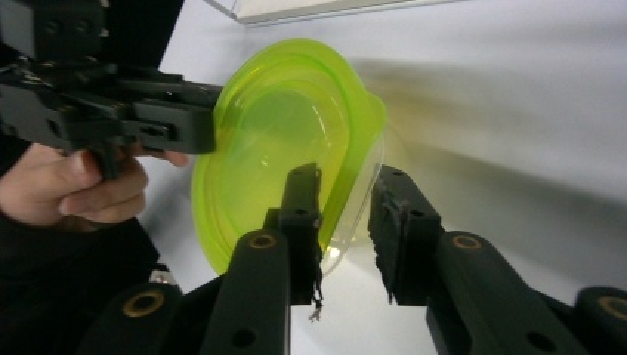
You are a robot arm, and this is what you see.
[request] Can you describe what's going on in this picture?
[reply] A clear plastic tub with a yellow-green lid is tilted on its side over a white surface, with dark gripper jaws on either side of its edge. On the left, a hand is next to another dark gripper that reaches the lid. Part of a pale, flat-edged object shows at the top.
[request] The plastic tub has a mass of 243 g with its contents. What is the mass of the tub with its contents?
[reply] The tub and its contents have a mass of 243 g.
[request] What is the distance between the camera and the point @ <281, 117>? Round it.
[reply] It's roughly 13 cm from the lens.
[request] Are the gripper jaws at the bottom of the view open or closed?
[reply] Partly open
